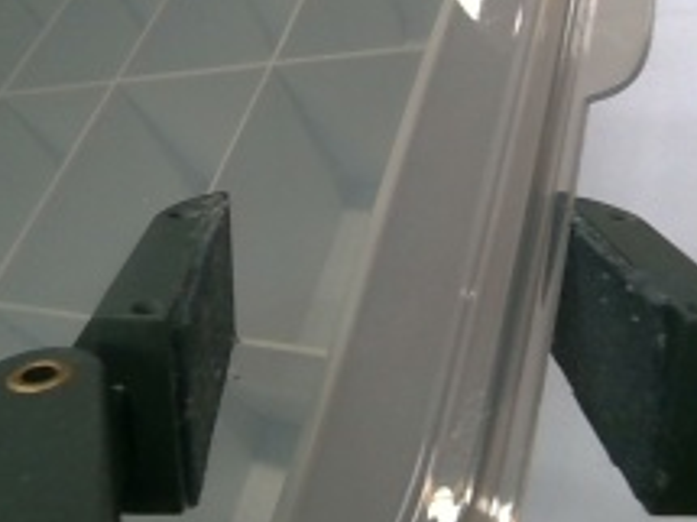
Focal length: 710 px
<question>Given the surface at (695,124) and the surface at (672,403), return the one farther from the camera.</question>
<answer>The surface at (695,124)</answer>
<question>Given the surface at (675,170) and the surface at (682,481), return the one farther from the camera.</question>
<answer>The surface at (675,170)</answer>
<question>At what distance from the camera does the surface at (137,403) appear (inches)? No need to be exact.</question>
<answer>3 in</answer>
